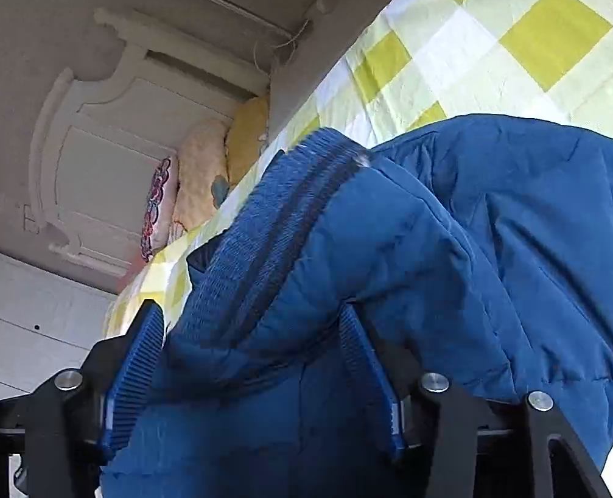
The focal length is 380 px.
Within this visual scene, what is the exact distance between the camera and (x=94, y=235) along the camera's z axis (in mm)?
1732

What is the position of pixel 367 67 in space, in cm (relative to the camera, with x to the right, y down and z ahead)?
(5.6, -15.1, 29.0)

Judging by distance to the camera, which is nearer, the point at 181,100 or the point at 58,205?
the point at 181,100

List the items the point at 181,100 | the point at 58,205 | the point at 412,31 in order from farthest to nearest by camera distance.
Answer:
the point at 58,205, the point at 181,100, the point at 412,31

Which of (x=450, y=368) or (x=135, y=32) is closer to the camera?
(x=450, y=368)

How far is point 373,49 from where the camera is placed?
0.953 ft

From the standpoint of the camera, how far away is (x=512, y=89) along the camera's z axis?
0.535 ft

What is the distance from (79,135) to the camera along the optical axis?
1.183 meters

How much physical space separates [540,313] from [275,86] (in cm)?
97.0

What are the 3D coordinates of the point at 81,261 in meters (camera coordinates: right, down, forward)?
(-1.329, 0.099, 1.946)

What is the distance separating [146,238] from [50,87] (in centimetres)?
68.3

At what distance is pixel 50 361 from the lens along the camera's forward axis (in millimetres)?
1906

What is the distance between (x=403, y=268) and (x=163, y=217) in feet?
3.591

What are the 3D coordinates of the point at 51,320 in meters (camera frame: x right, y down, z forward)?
(-1.645, 0.515, 2.021)

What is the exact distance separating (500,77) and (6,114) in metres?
1.659

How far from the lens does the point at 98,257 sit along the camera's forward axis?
6.306ft

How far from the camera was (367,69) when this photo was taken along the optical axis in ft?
0.957

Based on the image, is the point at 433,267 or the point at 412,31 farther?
the point at 412,31

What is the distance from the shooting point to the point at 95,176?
137.6 centimetres

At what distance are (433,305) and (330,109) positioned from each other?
26.0 cm

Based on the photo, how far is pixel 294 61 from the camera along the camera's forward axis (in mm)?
870

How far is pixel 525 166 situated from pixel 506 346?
0.069m

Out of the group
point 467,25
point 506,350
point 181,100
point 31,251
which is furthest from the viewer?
point 31,251
